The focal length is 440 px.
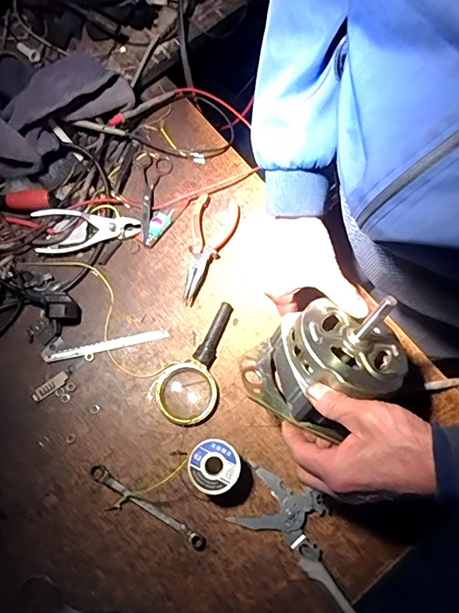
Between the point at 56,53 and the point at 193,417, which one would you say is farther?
the point at 56,53

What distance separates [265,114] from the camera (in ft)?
1.37

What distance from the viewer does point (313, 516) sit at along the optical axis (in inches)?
18.43

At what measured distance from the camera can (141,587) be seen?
1.451 feet

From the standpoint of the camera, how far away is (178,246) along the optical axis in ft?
1.85

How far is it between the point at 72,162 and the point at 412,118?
44.5 centimetres

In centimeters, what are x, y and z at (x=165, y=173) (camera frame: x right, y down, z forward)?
(-8.7, -17.9, 59.6)

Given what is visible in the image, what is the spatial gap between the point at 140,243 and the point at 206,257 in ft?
0.29

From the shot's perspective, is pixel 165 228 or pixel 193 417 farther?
pixel 165 228

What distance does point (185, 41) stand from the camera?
61.3cm

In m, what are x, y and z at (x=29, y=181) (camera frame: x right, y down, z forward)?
(-0.254, -0.158, 0.556)

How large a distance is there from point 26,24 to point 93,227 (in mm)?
311

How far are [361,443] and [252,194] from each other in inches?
14.48

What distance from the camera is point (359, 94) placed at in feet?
1.03

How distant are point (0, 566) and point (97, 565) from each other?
100 mm

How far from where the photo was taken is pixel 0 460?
47.4 cm

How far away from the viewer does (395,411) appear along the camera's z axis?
337mm

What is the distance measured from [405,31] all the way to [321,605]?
0.50m

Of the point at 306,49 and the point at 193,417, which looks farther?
the point at 193,417

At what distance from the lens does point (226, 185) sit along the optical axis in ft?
1.93

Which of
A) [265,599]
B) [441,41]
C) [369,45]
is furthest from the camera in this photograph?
[265,599]

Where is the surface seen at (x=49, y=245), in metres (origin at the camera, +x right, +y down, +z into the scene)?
(-0.225, -0.076, 0.547)

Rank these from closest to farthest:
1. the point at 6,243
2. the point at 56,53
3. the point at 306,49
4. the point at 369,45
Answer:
the point at 369,45 → the point at 306,49 → the point at 6,243 → the point at 56,53
